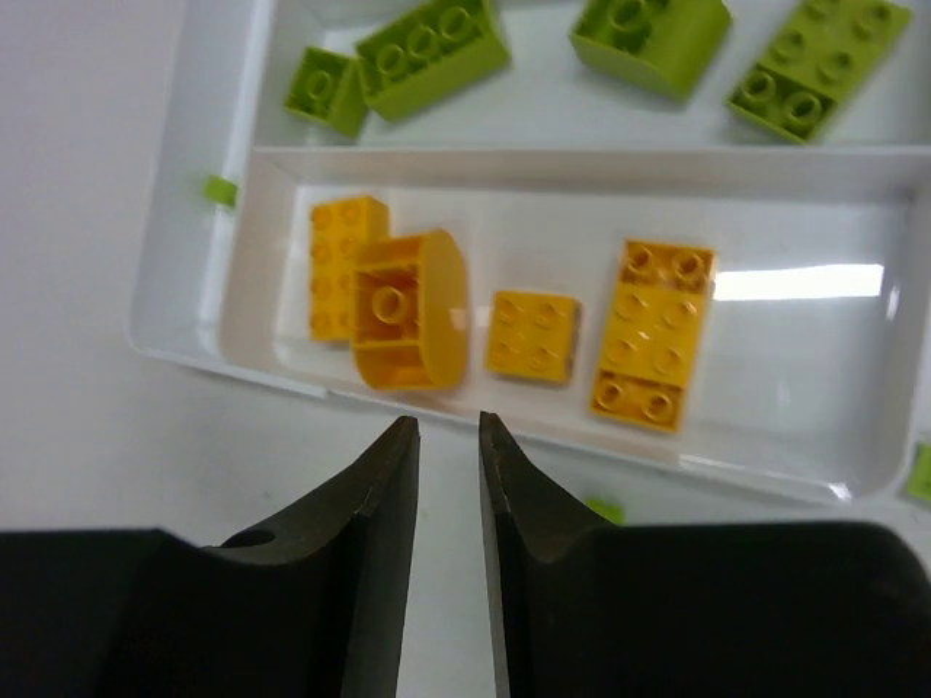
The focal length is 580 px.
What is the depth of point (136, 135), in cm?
36.4
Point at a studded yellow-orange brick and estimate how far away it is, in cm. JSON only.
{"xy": [531, 326], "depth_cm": 21.5}
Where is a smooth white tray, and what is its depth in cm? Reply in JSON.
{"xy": [803, 396], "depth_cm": 19.3}
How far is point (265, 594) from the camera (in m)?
0.048
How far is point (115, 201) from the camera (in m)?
0.368
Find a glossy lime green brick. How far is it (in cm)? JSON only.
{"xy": [832, 42], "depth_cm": 17.9}
